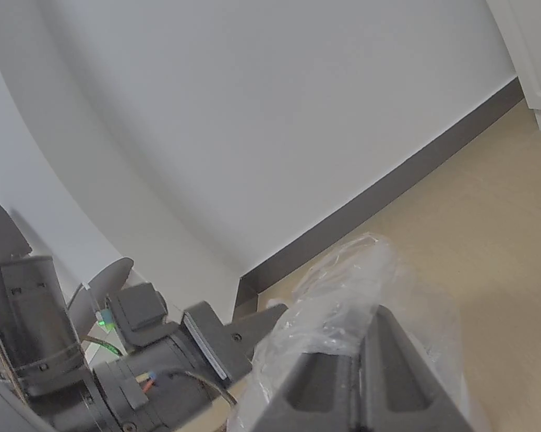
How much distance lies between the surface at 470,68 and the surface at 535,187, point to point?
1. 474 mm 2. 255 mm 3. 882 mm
1
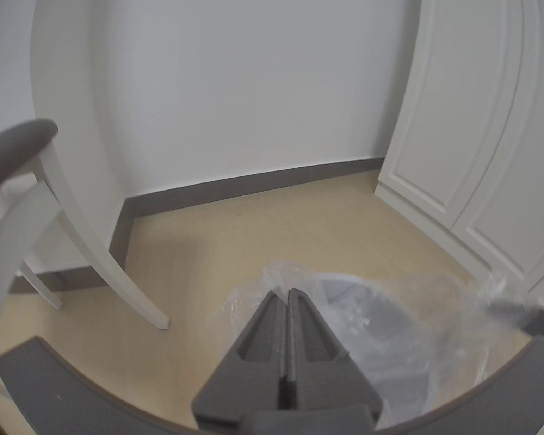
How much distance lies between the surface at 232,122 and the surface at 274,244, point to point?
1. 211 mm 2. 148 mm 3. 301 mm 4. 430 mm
4
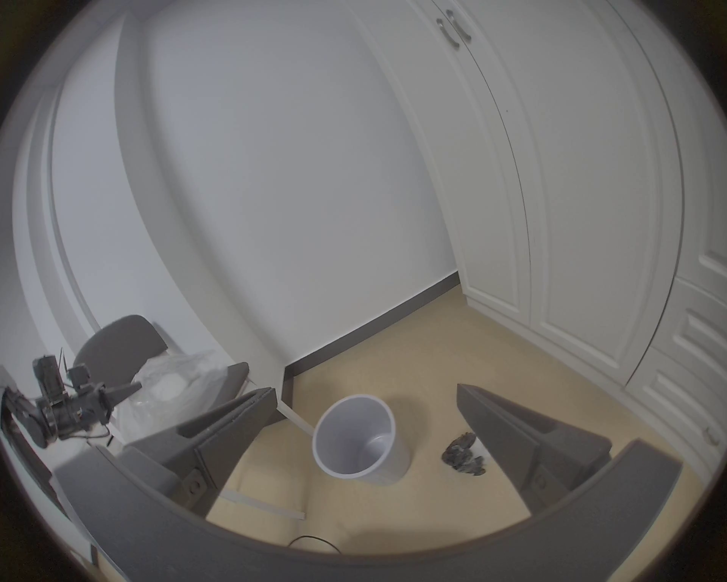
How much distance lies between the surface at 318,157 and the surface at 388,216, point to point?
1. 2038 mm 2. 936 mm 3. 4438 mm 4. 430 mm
4
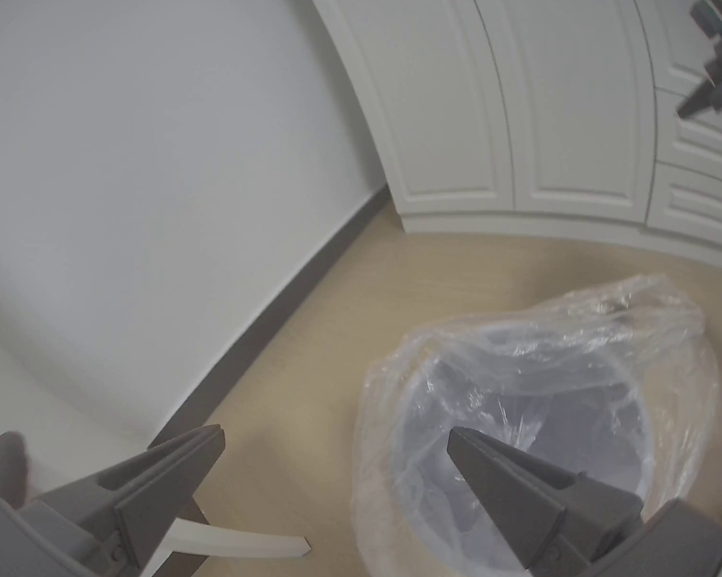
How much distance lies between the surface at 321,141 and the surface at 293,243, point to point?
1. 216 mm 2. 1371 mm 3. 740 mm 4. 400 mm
4
